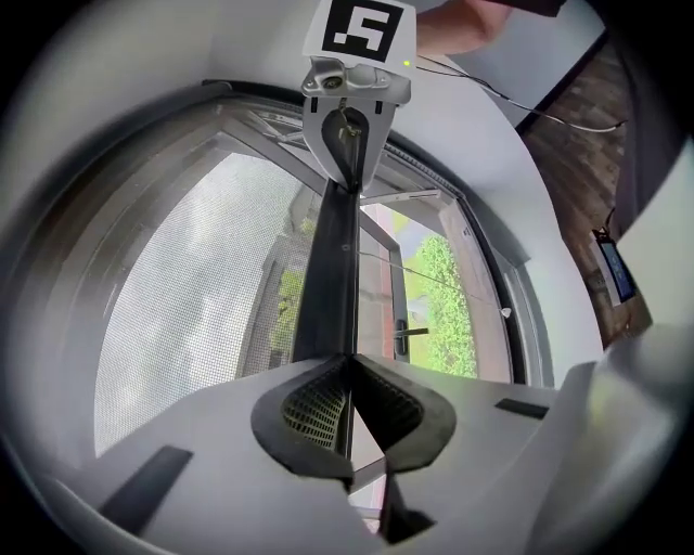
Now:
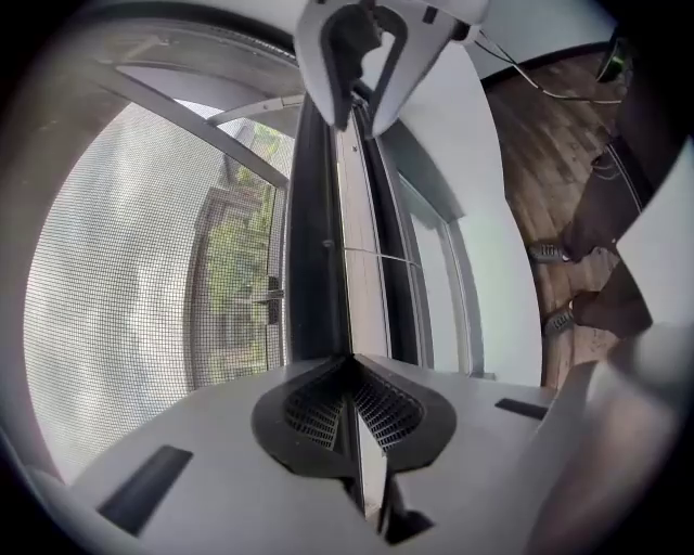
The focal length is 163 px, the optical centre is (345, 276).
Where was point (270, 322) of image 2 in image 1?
[400, 353]
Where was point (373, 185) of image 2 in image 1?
[489, 265]
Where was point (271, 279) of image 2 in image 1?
[399, 321]
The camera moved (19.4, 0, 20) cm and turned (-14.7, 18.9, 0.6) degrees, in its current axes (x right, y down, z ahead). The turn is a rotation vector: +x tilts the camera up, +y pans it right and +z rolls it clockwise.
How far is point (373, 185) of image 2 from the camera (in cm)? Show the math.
In image 1: (489, 265)
Lens distortion: too large to triangulate
Depth by eye ≈ 21.1 cm
